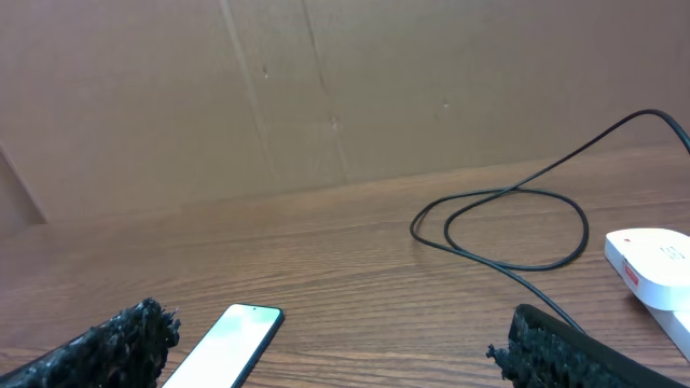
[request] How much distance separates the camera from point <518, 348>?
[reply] ~91 mm
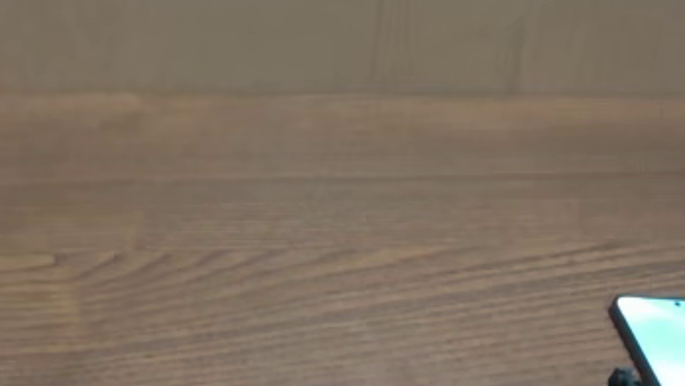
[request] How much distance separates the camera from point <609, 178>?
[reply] ~520 mm
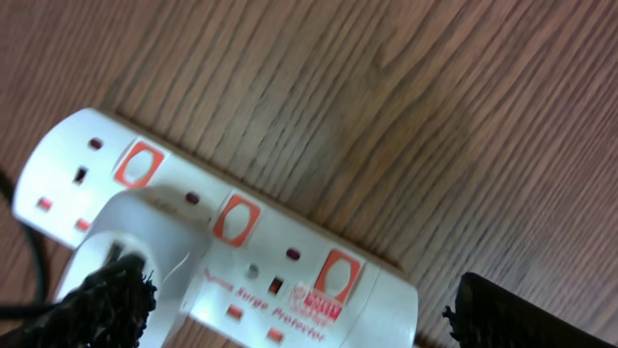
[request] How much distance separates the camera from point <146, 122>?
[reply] ~172 mm
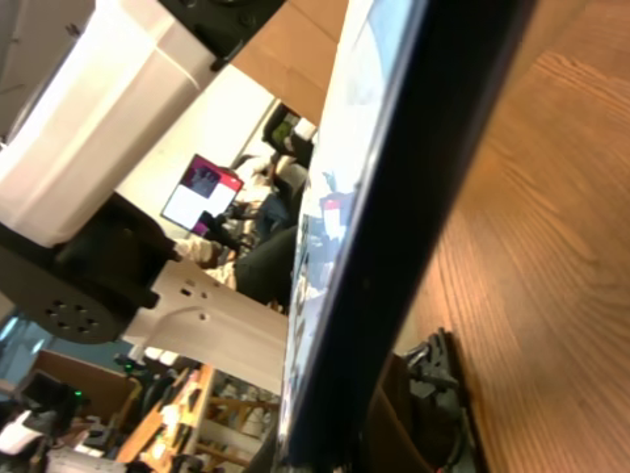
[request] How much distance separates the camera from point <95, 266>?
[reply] ~305 mm
